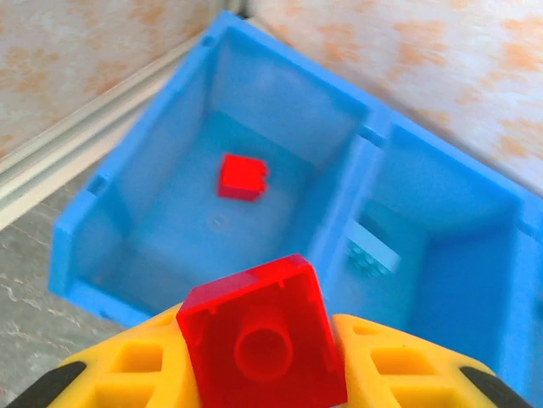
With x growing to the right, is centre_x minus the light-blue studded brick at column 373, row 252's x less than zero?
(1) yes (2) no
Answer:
1
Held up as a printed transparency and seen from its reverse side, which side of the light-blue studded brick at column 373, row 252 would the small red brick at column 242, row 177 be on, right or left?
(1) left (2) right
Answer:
2
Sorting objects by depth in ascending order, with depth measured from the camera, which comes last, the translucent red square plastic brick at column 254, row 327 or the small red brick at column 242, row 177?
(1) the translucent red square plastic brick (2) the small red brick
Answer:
2
